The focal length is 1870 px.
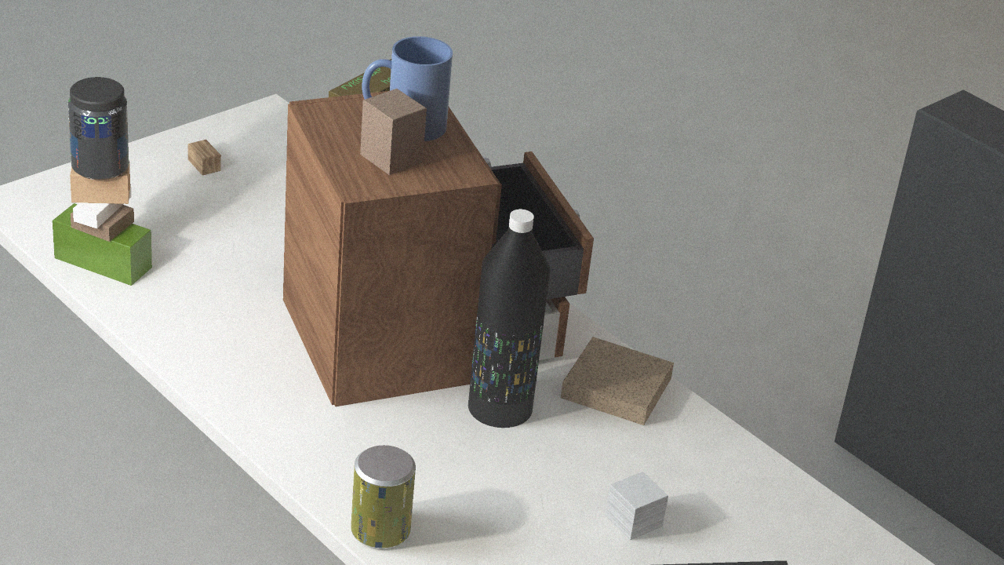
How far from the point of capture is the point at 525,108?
5.018 m

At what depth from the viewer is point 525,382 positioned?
8.092 feet

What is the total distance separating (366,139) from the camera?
7.840 feet

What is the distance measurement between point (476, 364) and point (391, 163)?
0.296 meters

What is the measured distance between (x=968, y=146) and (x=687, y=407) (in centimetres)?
114.3

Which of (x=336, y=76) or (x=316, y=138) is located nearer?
(x=316, y=138)

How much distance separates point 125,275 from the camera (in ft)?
8.781

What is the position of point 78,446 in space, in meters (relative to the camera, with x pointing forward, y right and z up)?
(3.754, -0.852, -0.330)

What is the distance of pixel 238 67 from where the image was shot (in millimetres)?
5064

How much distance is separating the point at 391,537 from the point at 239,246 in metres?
0.679

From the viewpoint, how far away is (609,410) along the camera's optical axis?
2539mm

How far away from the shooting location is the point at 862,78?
5326 millimetres

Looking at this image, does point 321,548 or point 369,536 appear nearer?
point 369,536

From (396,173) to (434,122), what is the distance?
0.104m

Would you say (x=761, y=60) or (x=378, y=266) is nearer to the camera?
(x=378, y=266)

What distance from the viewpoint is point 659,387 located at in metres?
2.553

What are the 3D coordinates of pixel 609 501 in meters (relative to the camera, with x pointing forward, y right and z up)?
(2.358, 0.135, -0.277)
